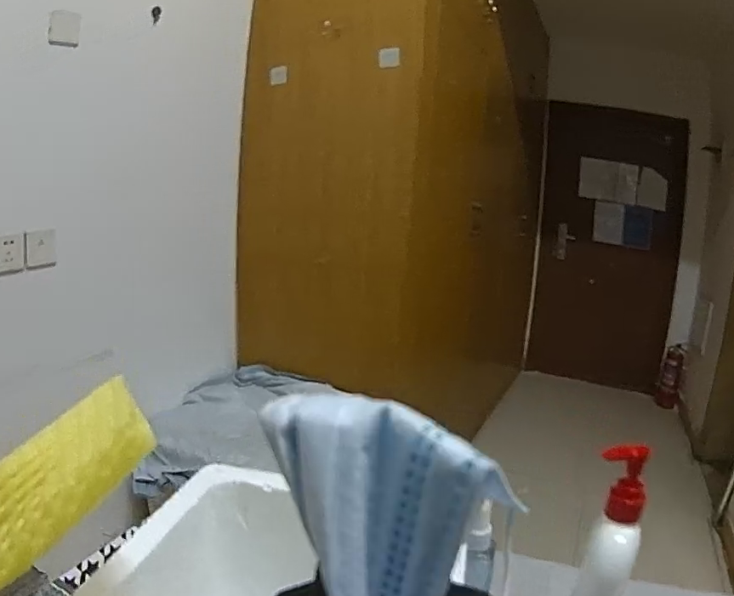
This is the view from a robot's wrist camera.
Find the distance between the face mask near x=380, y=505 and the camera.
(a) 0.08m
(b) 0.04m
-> (a)
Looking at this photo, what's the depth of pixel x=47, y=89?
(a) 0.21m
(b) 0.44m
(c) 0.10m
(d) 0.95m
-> (d)
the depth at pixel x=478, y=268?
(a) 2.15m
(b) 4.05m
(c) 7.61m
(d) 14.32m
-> (a)
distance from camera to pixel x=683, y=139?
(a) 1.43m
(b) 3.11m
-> (b)
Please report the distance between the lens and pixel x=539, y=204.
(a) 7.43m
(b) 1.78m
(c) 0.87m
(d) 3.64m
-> (d)
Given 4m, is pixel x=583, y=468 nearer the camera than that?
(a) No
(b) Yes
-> (b)
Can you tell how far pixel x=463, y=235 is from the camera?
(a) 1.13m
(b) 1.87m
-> (b)
